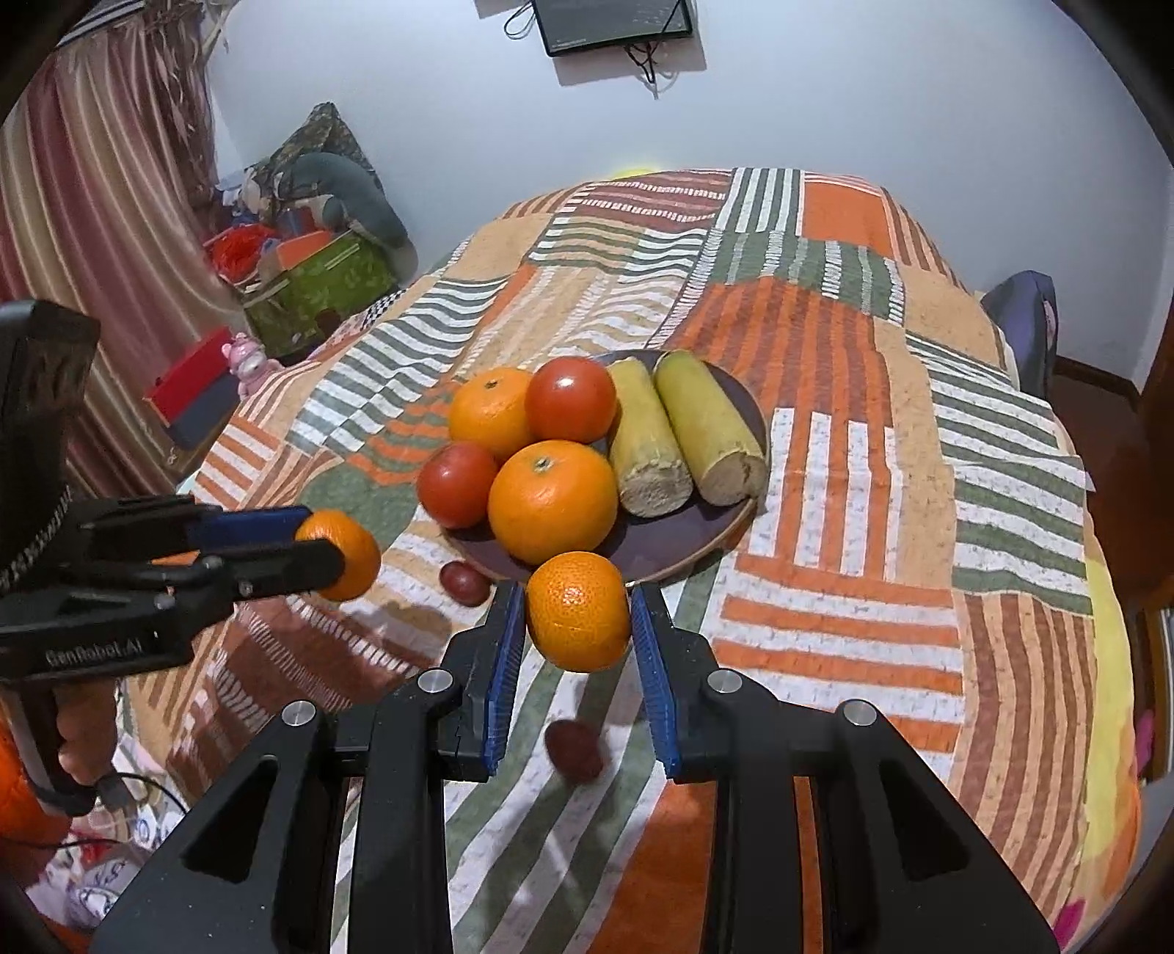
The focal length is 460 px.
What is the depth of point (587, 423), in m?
0.22
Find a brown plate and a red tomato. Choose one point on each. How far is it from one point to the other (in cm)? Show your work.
Brown plate: at (654, 548), depth: about 21.1 cm
Red tomato: at (572, 392), depth: about 22.1 cm
Difference across the image: about 8.5 cm
Depth difference = 22.1 - 21.1 = 1.0 cm
Distance = sqrt(difference across the image^2 + depth difference^2) = sqrt(8.5^2 + 1.0^2) = 8.6 cm
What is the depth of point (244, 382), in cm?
81.4
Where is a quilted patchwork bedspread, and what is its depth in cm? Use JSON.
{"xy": [919, 564], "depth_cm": 17.4}
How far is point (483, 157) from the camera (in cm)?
114.4
